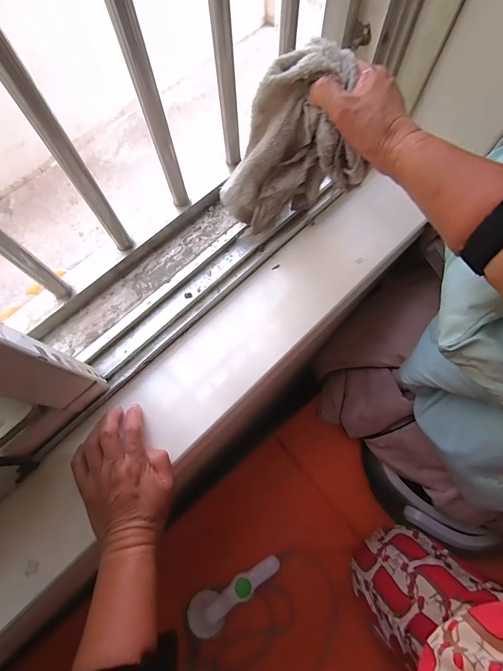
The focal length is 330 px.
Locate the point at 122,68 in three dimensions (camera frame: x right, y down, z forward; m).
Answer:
(-0.665, -1.366, 1.713)

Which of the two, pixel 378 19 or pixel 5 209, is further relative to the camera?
pixel 5 209

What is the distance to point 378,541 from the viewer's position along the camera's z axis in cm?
64.2

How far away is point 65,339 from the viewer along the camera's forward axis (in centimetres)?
43.5

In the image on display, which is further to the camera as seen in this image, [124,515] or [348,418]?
[348,418]

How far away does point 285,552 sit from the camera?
685 millimetres

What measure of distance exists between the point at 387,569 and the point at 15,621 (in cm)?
53.8

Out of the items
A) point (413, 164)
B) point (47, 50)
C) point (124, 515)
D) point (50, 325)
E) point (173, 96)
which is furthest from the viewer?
point (173, 96)

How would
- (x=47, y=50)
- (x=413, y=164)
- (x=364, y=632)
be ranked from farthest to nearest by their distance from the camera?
(x=47, y=50) → (x=364, y=632) → (x=413, y=164)

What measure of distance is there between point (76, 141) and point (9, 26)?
48.5 cm

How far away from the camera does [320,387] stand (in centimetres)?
76.2

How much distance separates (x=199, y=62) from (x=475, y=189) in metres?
2.131

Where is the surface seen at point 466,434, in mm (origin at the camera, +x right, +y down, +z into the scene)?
(324, 150, 496)

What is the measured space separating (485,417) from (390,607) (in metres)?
0.345

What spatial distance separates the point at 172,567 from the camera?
0.653 m

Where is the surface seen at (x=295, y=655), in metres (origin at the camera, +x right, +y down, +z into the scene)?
(0.086, 0.628, 0.633)

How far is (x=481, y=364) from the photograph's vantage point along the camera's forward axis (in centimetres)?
38.0

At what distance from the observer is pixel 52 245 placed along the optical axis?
1567 millimetres

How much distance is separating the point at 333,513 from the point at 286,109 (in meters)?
0.709

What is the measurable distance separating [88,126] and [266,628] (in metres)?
2.321

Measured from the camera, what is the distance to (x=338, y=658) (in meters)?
0.625

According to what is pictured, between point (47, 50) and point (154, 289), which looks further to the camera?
point (47, 50)

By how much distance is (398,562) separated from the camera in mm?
555
